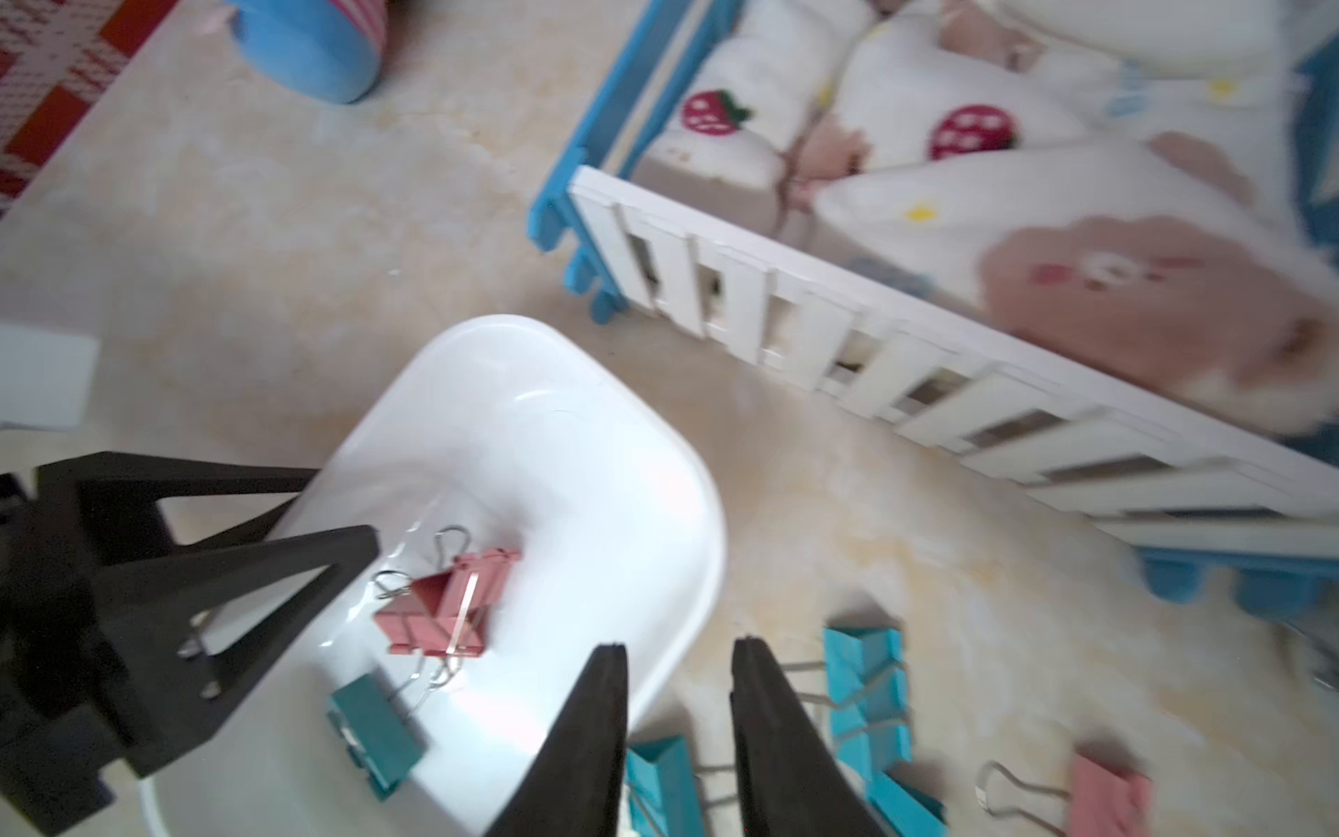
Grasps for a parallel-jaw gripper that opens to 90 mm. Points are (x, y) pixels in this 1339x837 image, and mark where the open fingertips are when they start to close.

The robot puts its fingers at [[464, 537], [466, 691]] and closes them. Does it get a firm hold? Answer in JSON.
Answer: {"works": true}

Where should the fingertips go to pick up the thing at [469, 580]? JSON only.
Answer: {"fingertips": [[391, 579], [504, 619]]}

